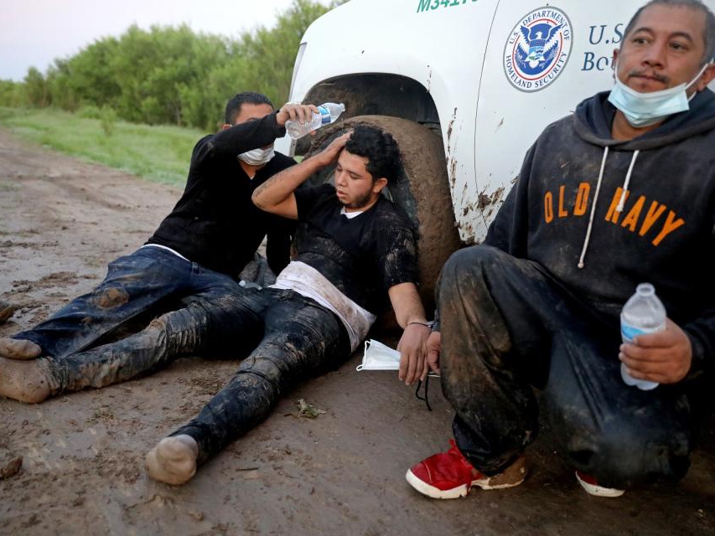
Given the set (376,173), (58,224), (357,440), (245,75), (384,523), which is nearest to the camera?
(384,523)

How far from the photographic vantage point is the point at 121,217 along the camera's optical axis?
6.97 metres

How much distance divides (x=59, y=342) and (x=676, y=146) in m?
2.62

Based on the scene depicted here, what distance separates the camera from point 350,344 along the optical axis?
3.13 metres

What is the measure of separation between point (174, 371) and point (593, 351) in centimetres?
198

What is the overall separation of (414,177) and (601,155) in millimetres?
1285

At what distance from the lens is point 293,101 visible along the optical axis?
12.8 feet

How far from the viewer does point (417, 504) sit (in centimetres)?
208

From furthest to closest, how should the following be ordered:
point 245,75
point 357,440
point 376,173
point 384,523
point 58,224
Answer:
1. point 245,75
2. point 58,224
3. point 376,173
4. point 357,440
5. point 384,523

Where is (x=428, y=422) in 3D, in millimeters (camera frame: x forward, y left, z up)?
(2645, -303, -657)

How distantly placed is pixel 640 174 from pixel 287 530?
5.12 ft

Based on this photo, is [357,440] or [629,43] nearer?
[629,43]

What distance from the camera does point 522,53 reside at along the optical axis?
2662mm

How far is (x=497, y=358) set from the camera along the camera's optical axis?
2.03 m

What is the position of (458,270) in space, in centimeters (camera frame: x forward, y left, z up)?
(207, -33, -1)

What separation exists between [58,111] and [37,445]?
3237 cm

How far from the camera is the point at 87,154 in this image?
44.1 ft

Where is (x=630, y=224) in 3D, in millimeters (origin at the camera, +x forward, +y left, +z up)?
(1961, -864, 136)

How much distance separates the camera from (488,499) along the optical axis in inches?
83.7

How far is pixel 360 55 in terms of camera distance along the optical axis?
348 cm

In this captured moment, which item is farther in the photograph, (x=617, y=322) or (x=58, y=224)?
(x=58, y=224)

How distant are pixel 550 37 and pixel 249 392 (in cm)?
189

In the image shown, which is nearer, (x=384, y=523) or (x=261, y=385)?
(x=384, y=523)
